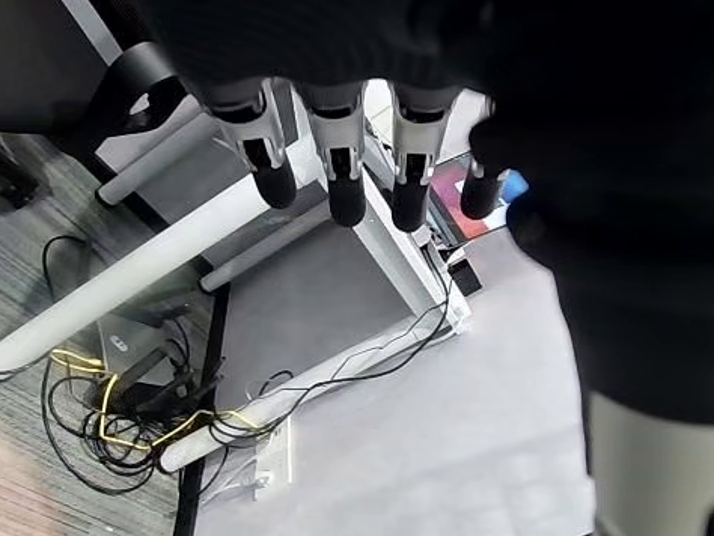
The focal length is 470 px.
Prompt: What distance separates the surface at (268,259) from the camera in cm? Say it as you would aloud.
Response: one hundred thirty-four centimetres

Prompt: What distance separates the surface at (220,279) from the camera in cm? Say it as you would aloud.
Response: one hundred thirty-six centimetres

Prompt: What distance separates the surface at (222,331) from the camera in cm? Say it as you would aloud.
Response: one hundred twenty centimetres

